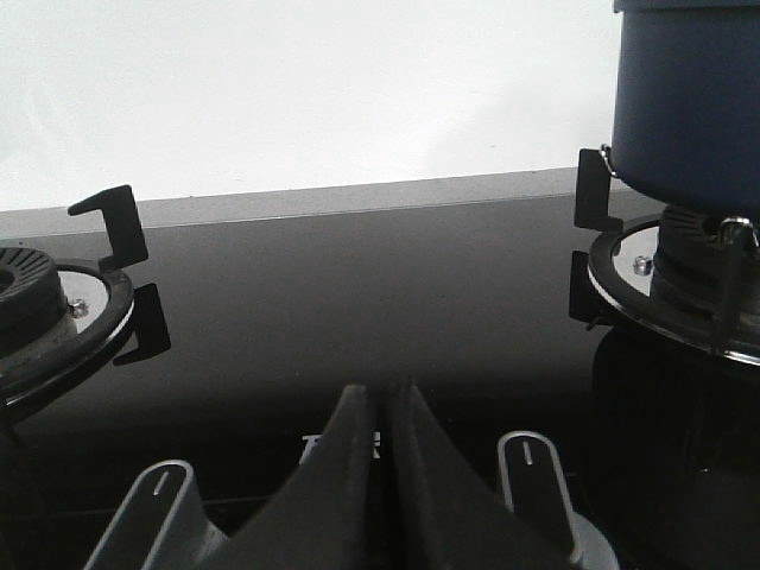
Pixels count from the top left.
* **in-plane offset from the gripper axis to the pot at (689, 108):** right by 12.5 centimetres, then up by 4.6 centimetres
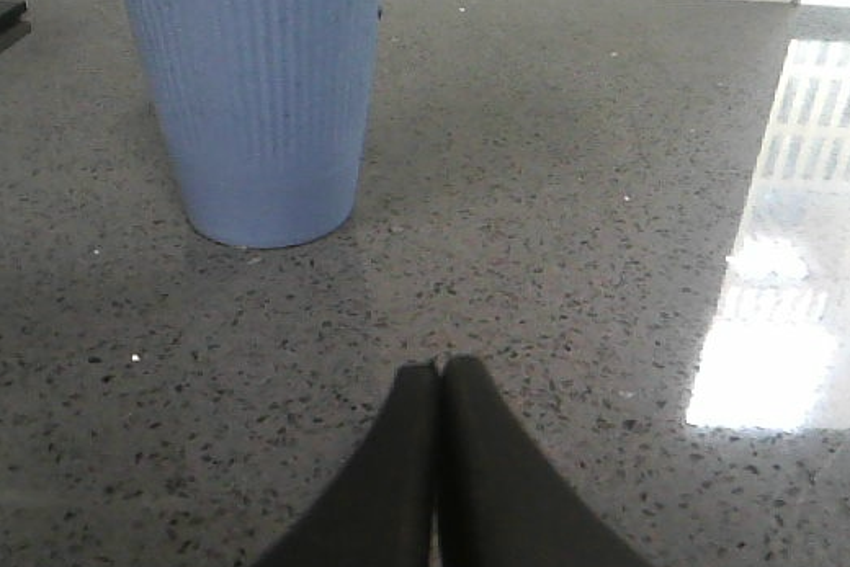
* **in-plane offset from the gripper axis to the light blue ribbed cup at (247, 48):** left by 5.3 centimetres, then up by 3.4 centimetres
